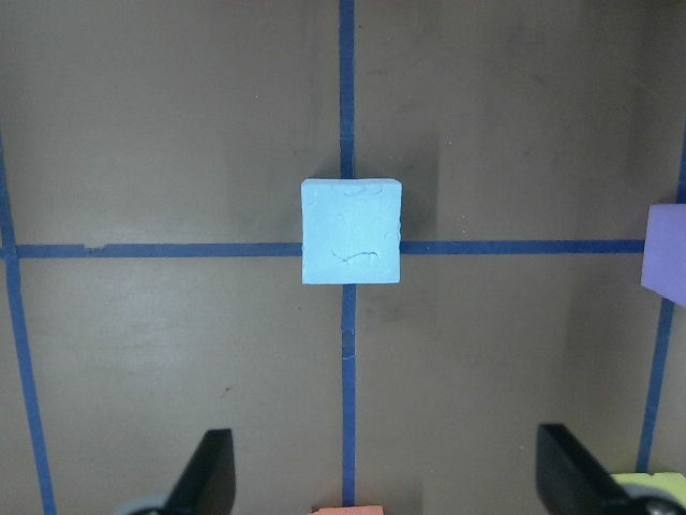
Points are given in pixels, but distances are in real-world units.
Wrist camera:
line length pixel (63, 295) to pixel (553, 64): 38 cm
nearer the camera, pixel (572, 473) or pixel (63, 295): pixel (572, 473)
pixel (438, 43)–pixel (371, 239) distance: 14 cm
